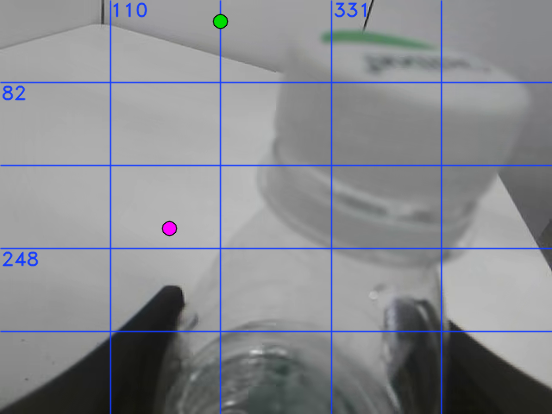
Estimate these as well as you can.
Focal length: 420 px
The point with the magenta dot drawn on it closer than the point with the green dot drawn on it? Yep.
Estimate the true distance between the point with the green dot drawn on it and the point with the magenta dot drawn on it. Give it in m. About 0.468 m.
